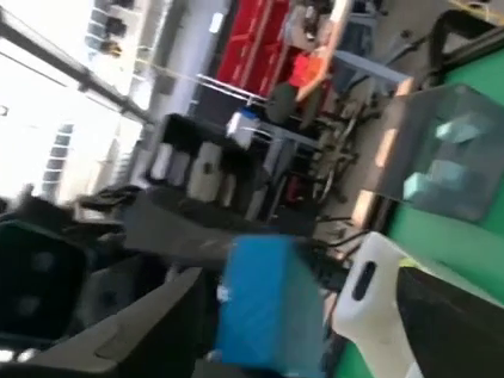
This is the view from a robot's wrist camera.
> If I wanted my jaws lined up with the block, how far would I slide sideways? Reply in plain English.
It comes to 1.0 centimeters to the left.
